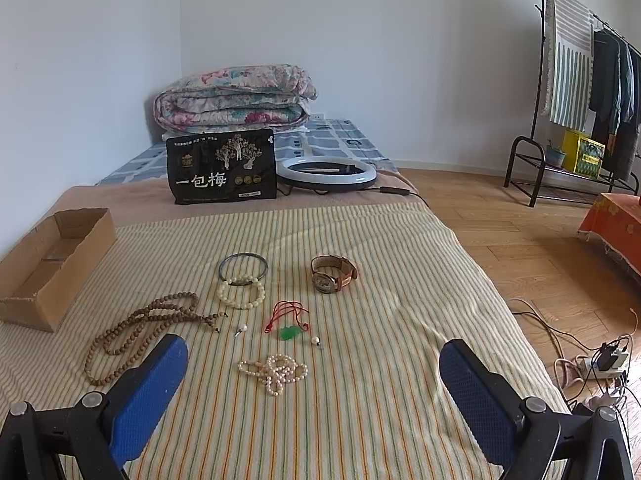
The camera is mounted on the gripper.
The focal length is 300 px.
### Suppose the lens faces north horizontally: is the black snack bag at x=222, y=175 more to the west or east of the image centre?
west

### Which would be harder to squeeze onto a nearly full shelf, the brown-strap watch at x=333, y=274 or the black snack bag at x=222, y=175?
the black snack bag

